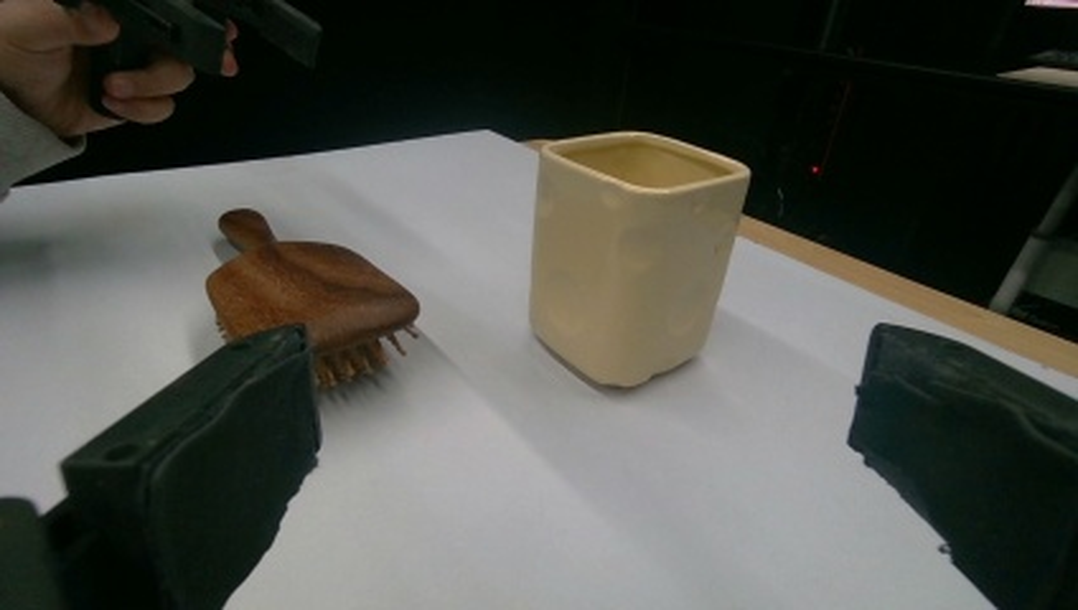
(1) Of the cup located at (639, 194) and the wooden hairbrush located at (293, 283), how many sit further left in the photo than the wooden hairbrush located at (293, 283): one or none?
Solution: none
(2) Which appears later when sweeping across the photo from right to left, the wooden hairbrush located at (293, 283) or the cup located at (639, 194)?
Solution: the wooden hairbrush
